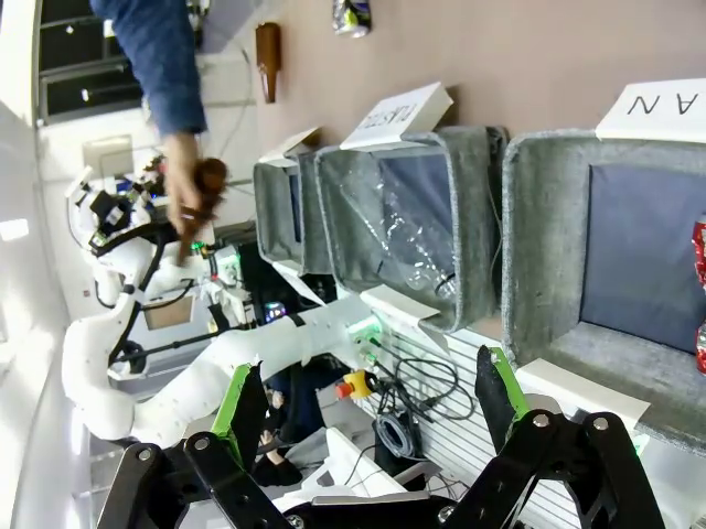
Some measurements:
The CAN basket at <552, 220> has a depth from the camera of 14.0 in.
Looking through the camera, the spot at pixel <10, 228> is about 120.1 in away.
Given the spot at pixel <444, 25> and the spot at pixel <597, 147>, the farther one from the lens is the spot at pixel <444, 25>.
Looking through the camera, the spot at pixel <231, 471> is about 3.4 in away.
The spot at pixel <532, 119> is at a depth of 14.9 in.
